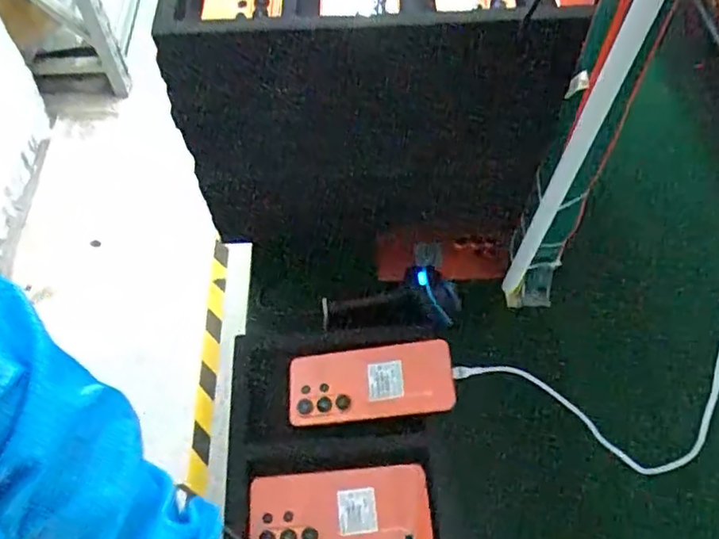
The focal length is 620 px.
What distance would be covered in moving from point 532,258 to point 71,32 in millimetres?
1637

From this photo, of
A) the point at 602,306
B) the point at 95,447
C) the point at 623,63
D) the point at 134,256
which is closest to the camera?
the point at 95,447

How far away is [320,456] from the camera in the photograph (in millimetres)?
643

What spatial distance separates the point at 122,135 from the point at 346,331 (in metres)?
1.68

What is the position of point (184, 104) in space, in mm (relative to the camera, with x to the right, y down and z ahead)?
(-174, -165, 621)

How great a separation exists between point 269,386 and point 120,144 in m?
1.72

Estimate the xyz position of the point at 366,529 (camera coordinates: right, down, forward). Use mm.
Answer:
(7, 251, 603)

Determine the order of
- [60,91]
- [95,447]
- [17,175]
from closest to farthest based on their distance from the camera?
[95,447] → [17,175] → [60,91]

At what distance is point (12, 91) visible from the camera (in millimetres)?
1732

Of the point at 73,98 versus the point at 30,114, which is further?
the point at 73,98

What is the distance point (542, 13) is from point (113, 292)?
1936mm

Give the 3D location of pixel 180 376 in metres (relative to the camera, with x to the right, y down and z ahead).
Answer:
(-0.482, 0.287, 1.681)

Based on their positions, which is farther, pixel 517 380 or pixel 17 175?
pixel 17 175

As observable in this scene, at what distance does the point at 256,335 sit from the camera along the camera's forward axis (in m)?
0.71

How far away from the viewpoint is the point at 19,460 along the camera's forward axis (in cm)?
34.9

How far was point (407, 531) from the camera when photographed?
594 mm

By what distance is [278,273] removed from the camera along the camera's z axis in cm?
77.9

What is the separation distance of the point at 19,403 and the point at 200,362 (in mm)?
1341

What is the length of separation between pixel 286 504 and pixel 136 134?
1809 mm

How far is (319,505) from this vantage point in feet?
2.02

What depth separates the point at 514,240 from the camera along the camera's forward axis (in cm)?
87.4

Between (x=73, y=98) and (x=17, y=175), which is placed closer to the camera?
(x=17, y=175)

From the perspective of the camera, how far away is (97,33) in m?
1.88
